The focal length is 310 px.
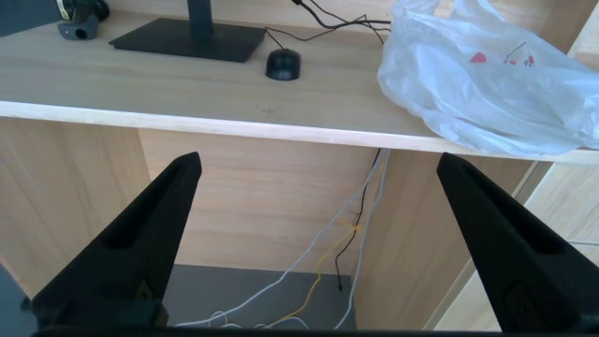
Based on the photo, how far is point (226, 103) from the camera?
0.382 meters

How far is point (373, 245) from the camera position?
0.934m

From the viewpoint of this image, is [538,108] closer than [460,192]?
No

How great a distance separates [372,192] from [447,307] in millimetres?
421

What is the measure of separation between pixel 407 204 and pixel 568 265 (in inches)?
26.64

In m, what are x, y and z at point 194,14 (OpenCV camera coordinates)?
(-0.184, -0.286, 0.547)

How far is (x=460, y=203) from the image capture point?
0.379 ft

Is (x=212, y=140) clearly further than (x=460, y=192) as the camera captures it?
Yes

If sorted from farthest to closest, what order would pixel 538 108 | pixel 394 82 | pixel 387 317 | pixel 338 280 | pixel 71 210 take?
pixel 338 280, pixel 387 317, pixel 71 210, pixel 394 82, pixel 538 108

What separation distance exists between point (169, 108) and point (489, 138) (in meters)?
0.347

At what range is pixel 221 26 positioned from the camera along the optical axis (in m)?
0.620

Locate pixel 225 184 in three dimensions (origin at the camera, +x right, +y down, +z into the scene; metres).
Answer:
(-0.230, 0.033, 0.979)

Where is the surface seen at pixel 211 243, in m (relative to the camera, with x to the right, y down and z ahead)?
(-0.316, 0.257, 1.140)

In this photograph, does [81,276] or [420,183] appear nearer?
[81,276]

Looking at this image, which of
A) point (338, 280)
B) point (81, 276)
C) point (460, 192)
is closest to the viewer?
point (81, 276)

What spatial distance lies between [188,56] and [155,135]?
1.539 feet

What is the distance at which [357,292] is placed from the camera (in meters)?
1.089

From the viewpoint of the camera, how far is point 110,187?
0.774 meters

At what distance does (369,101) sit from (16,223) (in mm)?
612

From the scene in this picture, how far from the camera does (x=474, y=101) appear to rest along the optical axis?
0.293 m

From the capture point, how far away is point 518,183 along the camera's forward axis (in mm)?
405

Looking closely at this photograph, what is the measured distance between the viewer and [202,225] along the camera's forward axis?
42.83 inches

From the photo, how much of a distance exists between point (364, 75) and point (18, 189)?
1.993 feet
